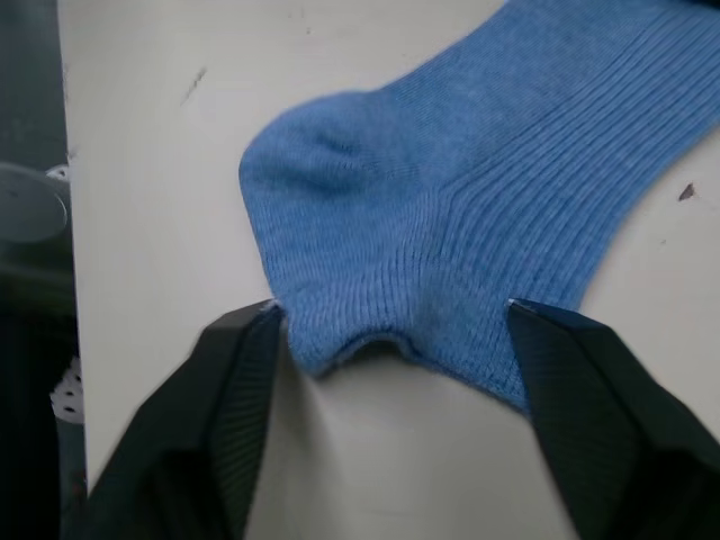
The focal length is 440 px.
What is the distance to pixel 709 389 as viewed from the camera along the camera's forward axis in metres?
0.094

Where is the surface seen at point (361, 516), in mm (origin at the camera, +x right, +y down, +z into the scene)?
(0, 50, 88)

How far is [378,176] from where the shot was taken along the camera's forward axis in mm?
116

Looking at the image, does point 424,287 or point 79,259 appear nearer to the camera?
point 424,287

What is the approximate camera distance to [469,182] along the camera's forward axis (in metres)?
0.114

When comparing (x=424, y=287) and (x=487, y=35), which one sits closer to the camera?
(x=424, y=287)

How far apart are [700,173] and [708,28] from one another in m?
0.058

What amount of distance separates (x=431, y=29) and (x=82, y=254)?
0.434 feet

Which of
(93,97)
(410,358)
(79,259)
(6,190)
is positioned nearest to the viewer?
(410,358)

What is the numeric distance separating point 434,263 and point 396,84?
0.061 m

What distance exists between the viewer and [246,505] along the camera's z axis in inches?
3.03

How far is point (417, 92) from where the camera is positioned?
12.9 cm

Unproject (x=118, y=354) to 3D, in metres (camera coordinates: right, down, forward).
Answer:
(-0.059, 0.020, 0.107)

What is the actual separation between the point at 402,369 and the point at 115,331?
0.072m

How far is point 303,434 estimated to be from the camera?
3.72 inches

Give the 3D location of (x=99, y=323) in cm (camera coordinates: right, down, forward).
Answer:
(-6.6, 1.3, 11.1)

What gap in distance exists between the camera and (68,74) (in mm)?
155

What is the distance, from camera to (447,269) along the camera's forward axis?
10.4 centimetres

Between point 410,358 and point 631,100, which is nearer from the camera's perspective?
point 410,358

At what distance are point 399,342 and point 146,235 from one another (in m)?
0.076

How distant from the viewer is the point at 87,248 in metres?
0.121

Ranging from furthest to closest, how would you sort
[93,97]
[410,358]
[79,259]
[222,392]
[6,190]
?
1. [6,190]
2. [93,97]
3. [79,259]
4. [410,358]
5. [222,392]

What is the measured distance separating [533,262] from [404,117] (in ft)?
0.178
